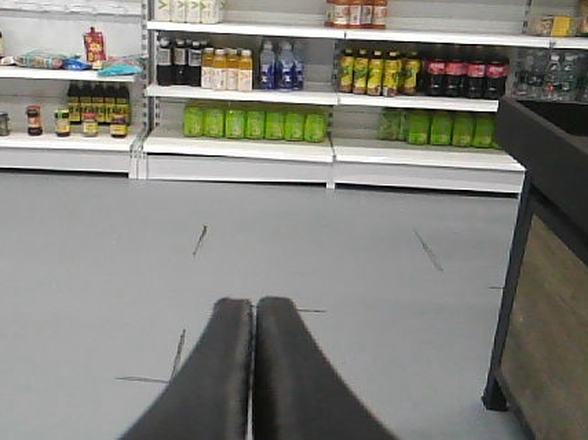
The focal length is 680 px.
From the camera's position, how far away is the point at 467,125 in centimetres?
332.7

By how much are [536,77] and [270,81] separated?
1.247m

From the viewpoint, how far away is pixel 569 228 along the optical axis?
4.313 feet

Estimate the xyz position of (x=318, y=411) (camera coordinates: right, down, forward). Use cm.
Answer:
(0.3, 2.3, 8.3)

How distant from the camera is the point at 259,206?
2903mm

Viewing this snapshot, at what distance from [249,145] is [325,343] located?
1508mm

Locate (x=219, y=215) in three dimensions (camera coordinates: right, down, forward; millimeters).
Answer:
(-308, -19, 2788)

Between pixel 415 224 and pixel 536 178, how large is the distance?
149.7 cm

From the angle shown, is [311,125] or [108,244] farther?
[311,125]

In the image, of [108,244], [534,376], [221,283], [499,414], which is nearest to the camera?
[534,376]

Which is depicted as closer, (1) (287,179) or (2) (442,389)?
(2) (442,389)

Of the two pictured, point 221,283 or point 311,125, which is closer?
point 221,283

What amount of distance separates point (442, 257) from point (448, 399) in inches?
34.20

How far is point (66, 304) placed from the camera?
2.023m

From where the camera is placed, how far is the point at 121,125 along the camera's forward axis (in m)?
3.188

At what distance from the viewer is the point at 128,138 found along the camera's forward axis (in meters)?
3.207

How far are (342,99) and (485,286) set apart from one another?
116.0 cm

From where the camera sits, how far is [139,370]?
1.740m

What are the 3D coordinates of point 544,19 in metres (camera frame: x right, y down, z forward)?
(1.129, -0.910, 3.132)

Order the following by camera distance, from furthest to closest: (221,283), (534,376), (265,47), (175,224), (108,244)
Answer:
(265,47) → (175,224) → (108,244) → (221,283) → (534,376)

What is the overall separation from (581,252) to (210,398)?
50.56 inches

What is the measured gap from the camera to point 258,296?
2.153 m

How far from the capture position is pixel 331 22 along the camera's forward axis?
315.6cm
